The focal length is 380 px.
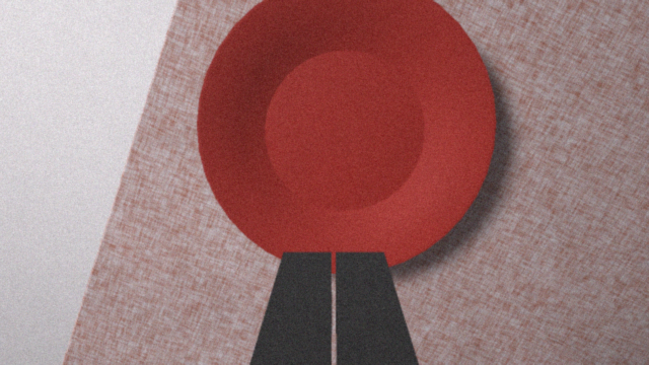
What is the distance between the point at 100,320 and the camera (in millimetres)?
340

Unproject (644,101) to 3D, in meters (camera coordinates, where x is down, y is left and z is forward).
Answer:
(-0.064, -0.252, 0.298)

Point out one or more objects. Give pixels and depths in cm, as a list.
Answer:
- plate (346, 126): 29.8 cm

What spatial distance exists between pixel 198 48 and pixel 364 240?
19.9 centimetres

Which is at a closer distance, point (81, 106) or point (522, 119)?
point (522, 119)

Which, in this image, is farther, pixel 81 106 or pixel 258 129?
pixel 81 106

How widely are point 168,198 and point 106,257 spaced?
0.258ft

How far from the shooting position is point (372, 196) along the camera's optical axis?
31.0cm

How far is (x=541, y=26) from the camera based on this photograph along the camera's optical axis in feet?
0.936

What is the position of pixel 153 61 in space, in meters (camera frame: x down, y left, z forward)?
(-0.332, 0.468, 1.033)

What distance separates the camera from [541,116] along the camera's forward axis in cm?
30.0

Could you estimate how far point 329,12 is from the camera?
270 millimetres

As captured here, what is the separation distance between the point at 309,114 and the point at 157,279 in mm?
197

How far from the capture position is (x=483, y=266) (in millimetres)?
329

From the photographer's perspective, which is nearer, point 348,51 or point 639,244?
point 348,51

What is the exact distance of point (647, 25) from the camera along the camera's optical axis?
285 mm

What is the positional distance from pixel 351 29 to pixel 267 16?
0.061m

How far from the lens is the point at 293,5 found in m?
0.264
